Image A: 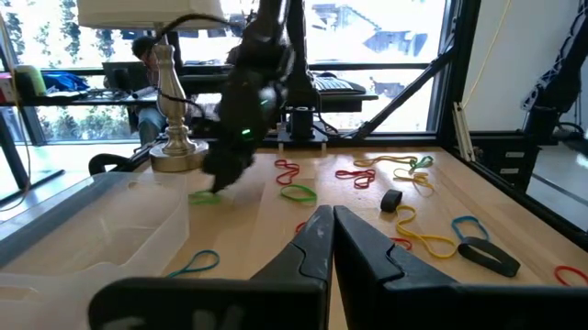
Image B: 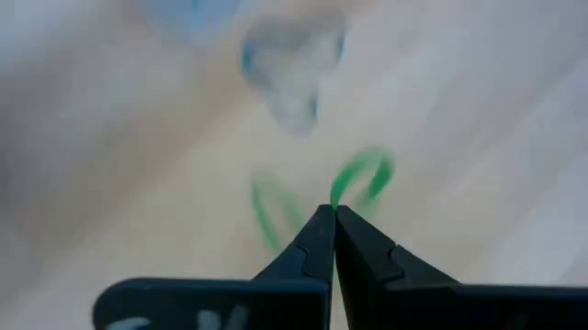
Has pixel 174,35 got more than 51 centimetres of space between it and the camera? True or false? False.
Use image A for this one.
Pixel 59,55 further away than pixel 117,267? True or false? True.
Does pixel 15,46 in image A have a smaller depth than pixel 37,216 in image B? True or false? False.
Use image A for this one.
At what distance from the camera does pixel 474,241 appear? 35.5 centimetres.
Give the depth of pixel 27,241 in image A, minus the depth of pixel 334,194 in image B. 18.0 centimetres.
